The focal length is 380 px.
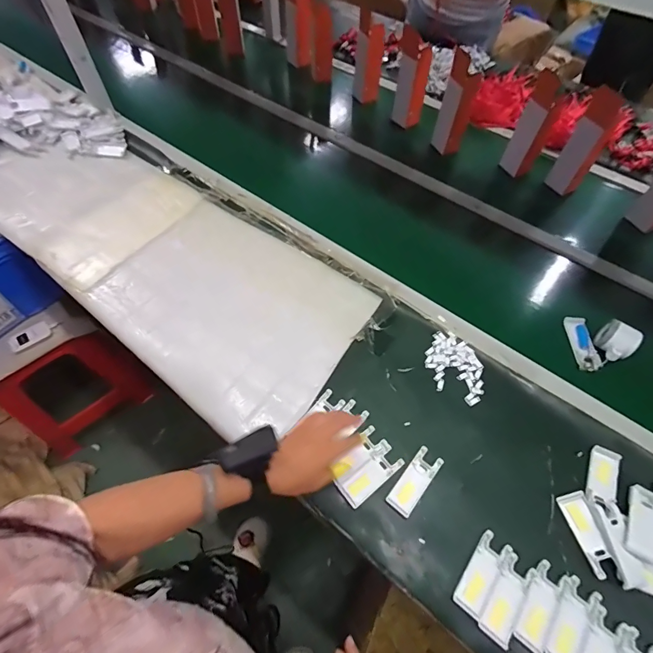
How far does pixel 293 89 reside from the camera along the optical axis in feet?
4.284

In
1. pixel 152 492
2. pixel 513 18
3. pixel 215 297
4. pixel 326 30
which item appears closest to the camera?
pixel 152 492

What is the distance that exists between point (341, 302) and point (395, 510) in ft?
1.249

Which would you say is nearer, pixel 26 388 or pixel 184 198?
pixel 184 198

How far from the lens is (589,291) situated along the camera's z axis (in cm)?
113.3

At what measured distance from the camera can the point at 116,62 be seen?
1385 millimetres

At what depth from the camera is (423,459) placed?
607 millimetres

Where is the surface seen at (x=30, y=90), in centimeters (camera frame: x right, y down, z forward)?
(-84.9, -67.8, 110.2)

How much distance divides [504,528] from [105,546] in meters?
0.512

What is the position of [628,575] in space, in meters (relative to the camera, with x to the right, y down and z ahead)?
(0.408, 0.336, 0.518)

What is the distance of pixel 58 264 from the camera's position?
0.788 m

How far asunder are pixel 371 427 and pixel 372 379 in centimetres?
8.8

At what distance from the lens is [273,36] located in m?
1.371

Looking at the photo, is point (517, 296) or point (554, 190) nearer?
point (554, 190)

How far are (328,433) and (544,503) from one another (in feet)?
1.169

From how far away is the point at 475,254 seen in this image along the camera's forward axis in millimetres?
1275

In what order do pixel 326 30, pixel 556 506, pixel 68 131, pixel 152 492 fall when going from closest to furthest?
pixel 152 492 → pixel 556 506 → pixel 68 131 → pixel 326 30

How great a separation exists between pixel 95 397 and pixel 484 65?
5.453ft

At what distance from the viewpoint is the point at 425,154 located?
116.5 cm

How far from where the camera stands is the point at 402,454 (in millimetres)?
605

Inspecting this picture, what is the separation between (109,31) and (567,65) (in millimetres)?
2163

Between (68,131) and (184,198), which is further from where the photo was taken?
(68,131)

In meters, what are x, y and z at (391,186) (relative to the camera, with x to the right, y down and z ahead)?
(0.203, -0.435, 1.194)
